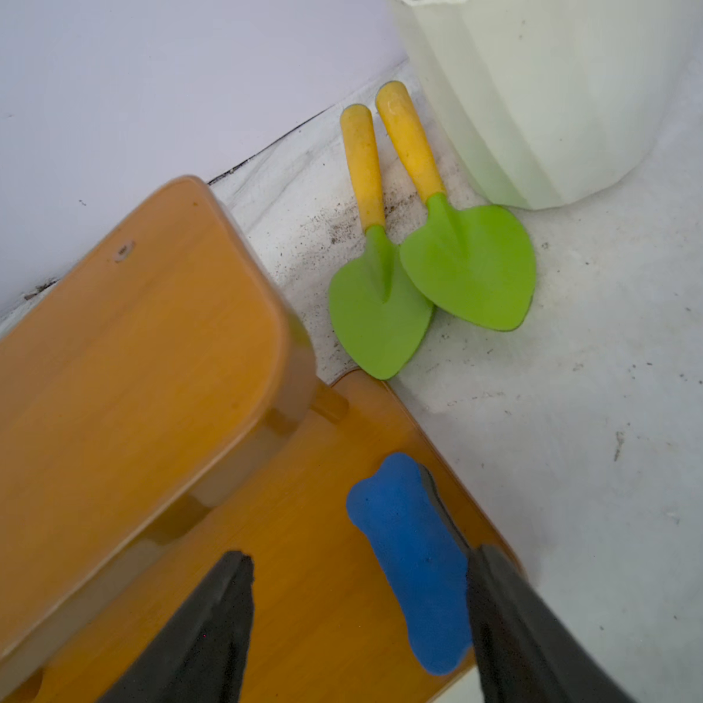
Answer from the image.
The lateral shift required before the jaws line up with the blue whiteboard eraser at column 415, row 560 is 0.022 m to the right.
Along the tool axis, the blue whiteboard eraser at column 415, row 560 sits beyond the tool tip by 0.039 m.
